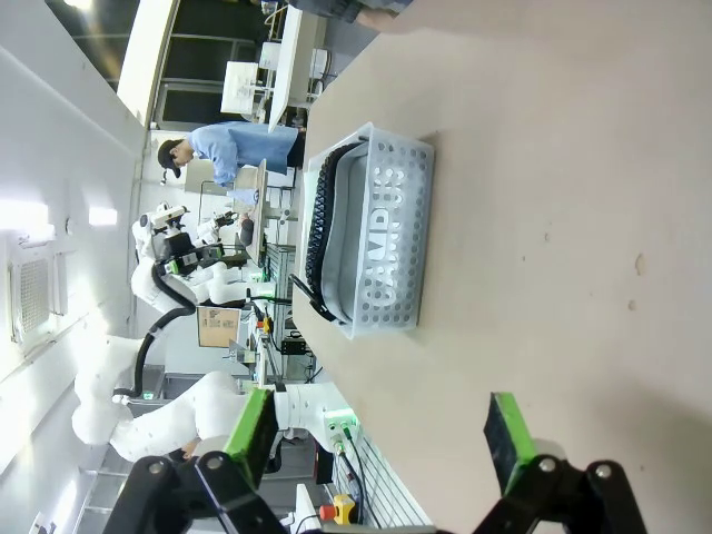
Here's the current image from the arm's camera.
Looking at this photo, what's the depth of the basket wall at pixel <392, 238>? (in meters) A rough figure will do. About 0.39 meters
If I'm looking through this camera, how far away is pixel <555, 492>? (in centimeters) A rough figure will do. About 8 centimeters
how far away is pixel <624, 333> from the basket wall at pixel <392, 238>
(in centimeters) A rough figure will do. About 24 centimeters
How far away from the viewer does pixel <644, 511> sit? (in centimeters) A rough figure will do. About 15 centimeters
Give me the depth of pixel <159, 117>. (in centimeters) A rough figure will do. About 420 centimeters
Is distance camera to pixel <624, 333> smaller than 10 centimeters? No
